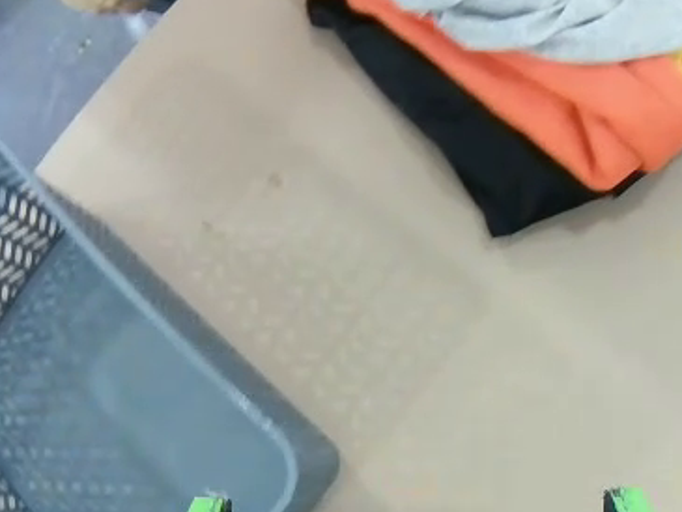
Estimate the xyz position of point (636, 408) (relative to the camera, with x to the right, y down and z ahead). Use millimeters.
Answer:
(181, 93, 381)

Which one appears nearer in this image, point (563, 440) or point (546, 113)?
point (546, 113)

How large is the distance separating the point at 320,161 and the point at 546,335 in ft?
0.64

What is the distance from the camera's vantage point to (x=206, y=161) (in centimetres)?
49.4

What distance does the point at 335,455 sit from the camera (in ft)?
1.35

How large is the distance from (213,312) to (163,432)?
0.09 m

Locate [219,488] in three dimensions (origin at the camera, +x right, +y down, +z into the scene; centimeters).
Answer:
(-8.3, 15.4, 42.9)

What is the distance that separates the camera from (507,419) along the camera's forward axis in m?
0.40

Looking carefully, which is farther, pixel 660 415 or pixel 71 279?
pixel 71 279

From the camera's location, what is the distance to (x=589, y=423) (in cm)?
38.6

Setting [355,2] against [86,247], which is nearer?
[86,247]

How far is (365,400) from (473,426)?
0.07 metres

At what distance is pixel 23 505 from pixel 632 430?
1.446 ft

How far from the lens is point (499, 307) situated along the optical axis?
41.7 centimetres

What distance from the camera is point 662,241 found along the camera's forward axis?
401 millimetres

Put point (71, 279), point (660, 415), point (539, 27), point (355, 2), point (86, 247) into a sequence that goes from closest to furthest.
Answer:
point (539, 27) < point (86, 247) < point (660, 415) < point (355, 2) < point (71, 279)

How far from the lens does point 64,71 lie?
1.73 metres

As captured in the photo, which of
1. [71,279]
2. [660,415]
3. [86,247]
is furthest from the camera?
[71,279]

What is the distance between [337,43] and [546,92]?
18.9cm

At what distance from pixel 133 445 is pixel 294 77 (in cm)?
29.2

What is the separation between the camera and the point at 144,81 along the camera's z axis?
1.734ft

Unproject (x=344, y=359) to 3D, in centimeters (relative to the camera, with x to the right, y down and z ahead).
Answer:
(0.2, 6.7, 43.3)

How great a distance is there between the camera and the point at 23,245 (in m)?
0.48
